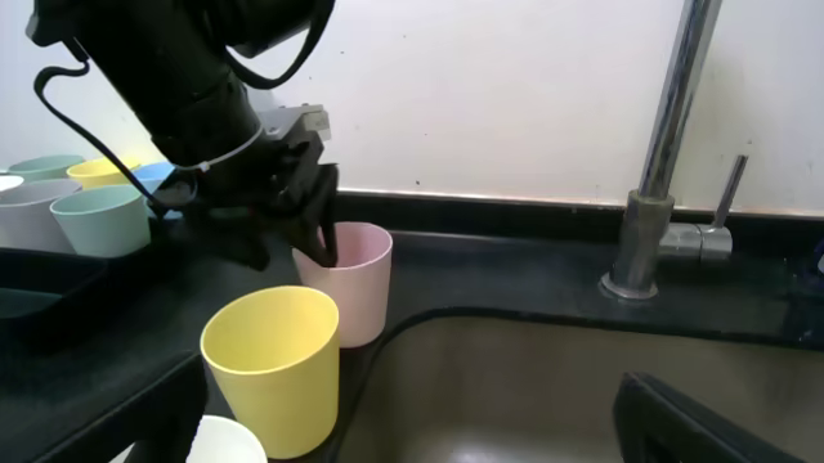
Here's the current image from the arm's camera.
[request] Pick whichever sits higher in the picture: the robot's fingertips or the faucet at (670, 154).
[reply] The faucet at (670, 154).
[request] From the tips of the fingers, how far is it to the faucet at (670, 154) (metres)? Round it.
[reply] ~0.33 m.
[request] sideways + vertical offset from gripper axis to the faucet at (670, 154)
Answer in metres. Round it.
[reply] 0.20 m right and 0.03 m down.
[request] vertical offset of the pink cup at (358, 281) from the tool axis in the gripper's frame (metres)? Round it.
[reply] 0.10 m down.
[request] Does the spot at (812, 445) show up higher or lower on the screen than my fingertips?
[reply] Lower.
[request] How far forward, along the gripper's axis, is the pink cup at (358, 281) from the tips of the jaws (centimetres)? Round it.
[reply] ~17 cm.
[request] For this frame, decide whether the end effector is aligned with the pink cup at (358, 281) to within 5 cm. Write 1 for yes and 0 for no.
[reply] 0
